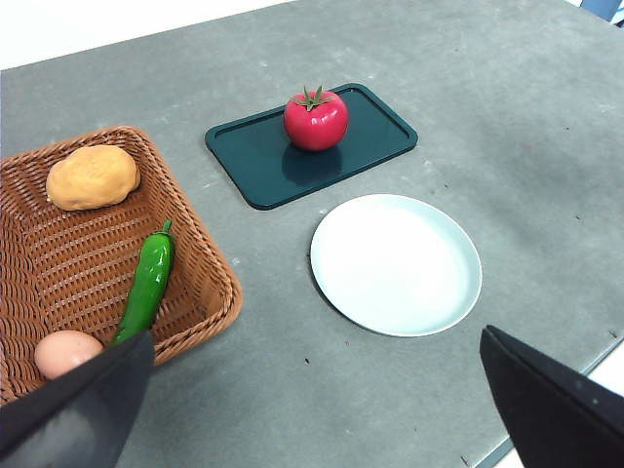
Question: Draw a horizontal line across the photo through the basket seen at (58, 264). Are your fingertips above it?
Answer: No.

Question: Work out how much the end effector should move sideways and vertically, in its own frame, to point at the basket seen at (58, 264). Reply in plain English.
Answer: The in-plane displacement from the gripper axis to the basket seen at (58, 264) amounts to 26.8 cm to the left and 11.8 cm down.

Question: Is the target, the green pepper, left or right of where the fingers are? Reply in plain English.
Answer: With the gripper as reference, the green pepper sits to the left.

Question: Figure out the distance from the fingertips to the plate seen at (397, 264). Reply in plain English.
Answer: The straight-line distance between the gripper tips and the plate is 38.0 cm.

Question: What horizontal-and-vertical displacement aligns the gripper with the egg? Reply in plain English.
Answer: Lining the jaws up with the egg requires a translation of 20.8 cm to the left and 14.6 cm down.

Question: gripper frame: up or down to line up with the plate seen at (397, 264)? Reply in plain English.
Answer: In the gripper's frame, pointing straight at the plate seen at (397, 264) requires the gripper to move down.

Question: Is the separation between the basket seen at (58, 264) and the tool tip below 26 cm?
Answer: No.

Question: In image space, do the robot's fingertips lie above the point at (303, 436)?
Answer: Yes.

